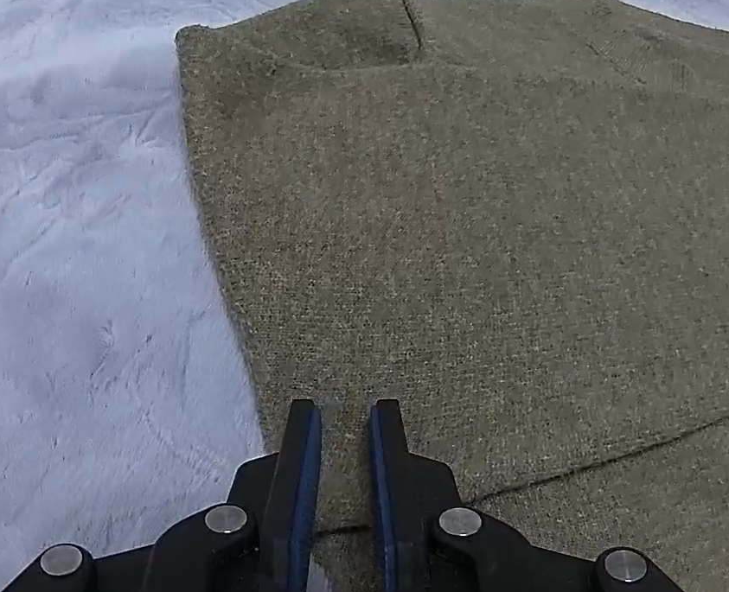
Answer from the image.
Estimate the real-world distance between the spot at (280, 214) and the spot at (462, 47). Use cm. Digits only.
10.2
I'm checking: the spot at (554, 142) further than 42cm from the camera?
no
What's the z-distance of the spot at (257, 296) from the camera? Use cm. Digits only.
13.4
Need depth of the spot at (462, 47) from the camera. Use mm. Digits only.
185
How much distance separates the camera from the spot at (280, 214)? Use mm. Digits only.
146
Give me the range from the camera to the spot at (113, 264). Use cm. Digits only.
13.7
